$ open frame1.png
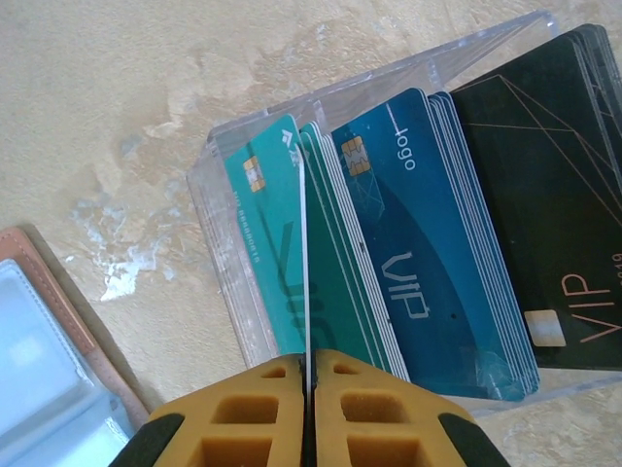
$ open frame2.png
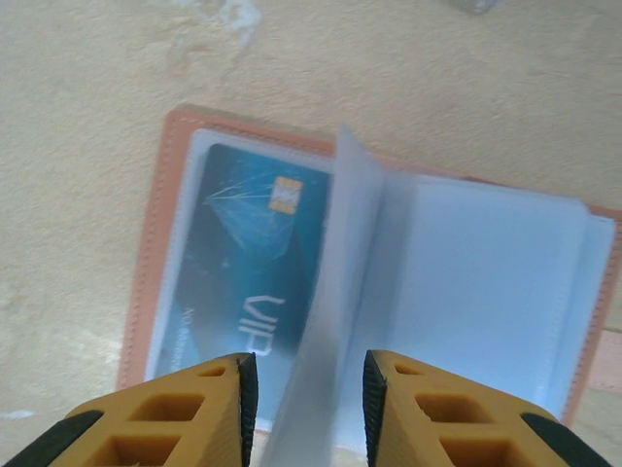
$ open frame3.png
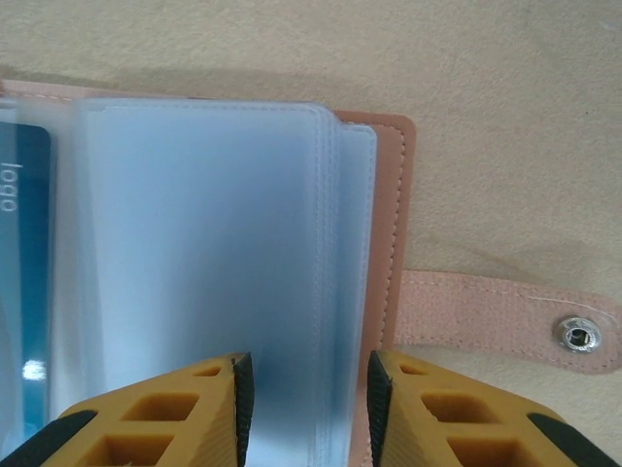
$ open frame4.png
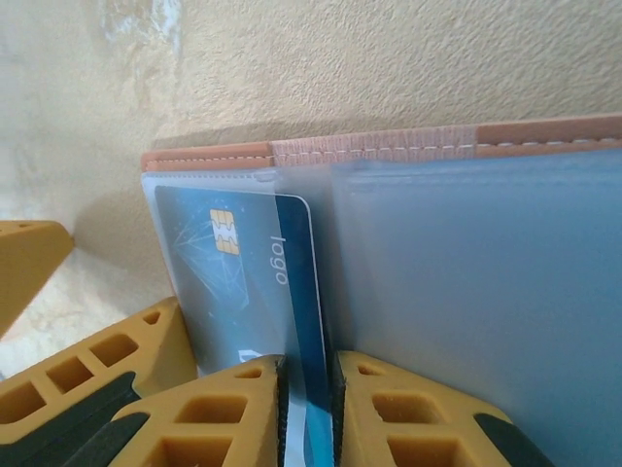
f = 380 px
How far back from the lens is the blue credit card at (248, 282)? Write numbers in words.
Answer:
Nine centimetres
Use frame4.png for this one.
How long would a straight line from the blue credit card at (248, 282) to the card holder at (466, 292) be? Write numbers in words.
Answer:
Five centimetres
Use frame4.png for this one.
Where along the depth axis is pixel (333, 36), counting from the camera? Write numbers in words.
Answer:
Seven centimetres
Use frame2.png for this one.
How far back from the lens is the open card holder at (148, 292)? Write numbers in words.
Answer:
Fourteen centimetres
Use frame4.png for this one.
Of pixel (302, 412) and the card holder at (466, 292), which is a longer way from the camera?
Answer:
Pixel (302, 412)
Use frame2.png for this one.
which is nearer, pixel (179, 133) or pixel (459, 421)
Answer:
Pixel (459, 421)
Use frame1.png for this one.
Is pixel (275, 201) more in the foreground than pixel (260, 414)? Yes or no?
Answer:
No
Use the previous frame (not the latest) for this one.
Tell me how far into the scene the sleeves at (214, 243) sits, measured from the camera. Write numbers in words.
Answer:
Ten centimetres
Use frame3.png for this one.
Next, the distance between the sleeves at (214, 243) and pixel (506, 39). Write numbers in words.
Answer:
Nine centimetres
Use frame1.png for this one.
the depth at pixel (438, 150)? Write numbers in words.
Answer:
Ten centimetres
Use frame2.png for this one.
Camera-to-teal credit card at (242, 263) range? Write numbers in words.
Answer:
Thirteen centimetres
